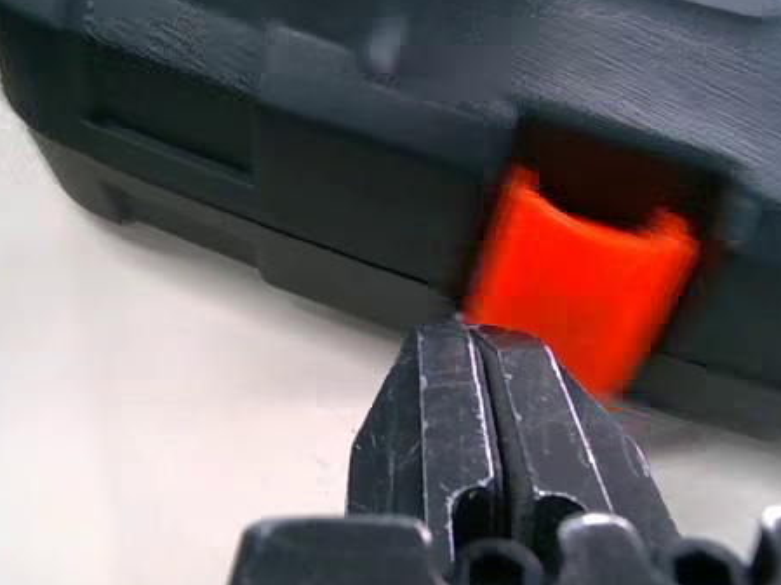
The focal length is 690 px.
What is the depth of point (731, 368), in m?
0.119
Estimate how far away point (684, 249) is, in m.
0.102
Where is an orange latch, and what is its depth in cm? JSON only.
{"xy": [592, 288], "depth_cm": 10.2}
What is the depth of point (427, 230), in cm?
11.6
